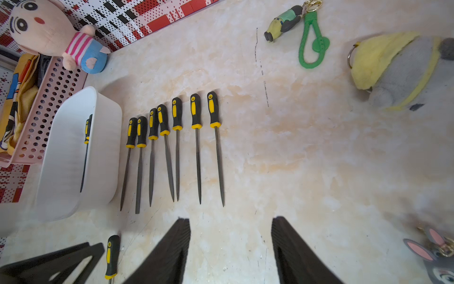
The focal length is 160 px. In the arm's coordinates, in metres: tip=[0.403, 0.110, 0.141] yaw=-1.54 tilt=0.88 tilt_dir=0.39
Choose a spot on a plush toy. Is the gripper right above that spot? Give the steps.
Plush toy: at (402, 67)
Spot straight below the gripper: (268, 214)
Offset right in the image ≈ 0.141 m
Offset up in the image ≈ 0.123 m
Image right, in the arm's axes = (cos(yaw), sin(yaw)) = (cos(-1.54), sin(-1.54)) = (0.031, -1.000)
Image up, in the arm's axes = (-sin(yaw), cos(yaw)) = (1.000, 0.031)
Move = offset right * image right + offset up * image up = 0.141 * (0.031, -1.000) + 0.123 * (1.000, 0.031) = (0.127, -0.137) m
Target = tip + move = (0.403, 0.110) + (0.127, -0.137) = (0.530, -0.027) m
Length of the move = sqrt(0.127^2 + (-0.137)^2) = 0.187 m
Lined up (within 0.02 m)? 0.187 >= 0.02, so no
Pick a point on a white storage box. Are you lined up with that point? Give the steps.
White storage box: at (60, 198)
Spot straight below the gripper: (268, 214)
Offset right in the image ≈ -0.438 m
Offset up in the image ≈ 0.015 m
Image right, in the arm's axes = (cos(yaw), sin(yaw)) = (cos(-1.54), sin(-1.54)) = (0.031, -1.000)
Image up, in the arm's axes = (-sin(yaw), cos(yaw)) = (1.000, 0.031)
Move = offset right * image right + offset up * image up = -0.438 * (0.031, -1.000) + 0.015 * (1.000, 0.031) = (0.001, 0.438) m
Target = tip + move = (0.403, 0.110) + (0.001, 0.438) = (0.404, 0.548) m
Length of the move = sqrt(0.001^2 + 0.438^2) = 0.438 m
Lined up (within 0.02 m)? 0.438 >= 0.02, so no
